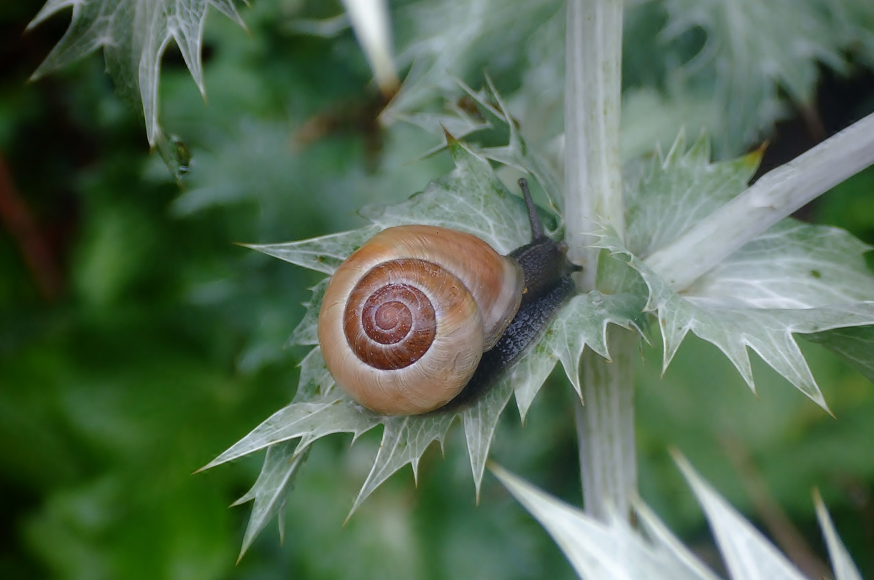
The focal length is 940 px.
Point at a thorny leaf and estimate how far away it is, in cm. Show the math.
Pixel: (477, 417)
Opposite edges: (208, 465), (547, 217)
Size in the image = sqrt((547 - 208)^2 + (465 - 217)^2) = 420 px
True size ≈ 4.1 cm
Depth = focal length * true size / size in the image = 940 * 4.1 / 420 = 9.2 cm
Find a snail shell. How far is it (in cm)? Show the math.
Pixel: (416, 316)
Opposite edges: (334, 379), (495, 252)
Size in the image = sqrt((495 - 334)^2 + (379 - 252)^2) = 205 px
True size ≈ 2.0 cm
Depth = focal length * true size / size in the image = 940 * 2.0 / 205 = 9.2 cm
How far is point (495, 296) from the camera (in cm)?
9.8
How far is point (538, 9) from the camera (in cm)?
12.0
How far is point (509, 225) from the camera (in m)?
0.101
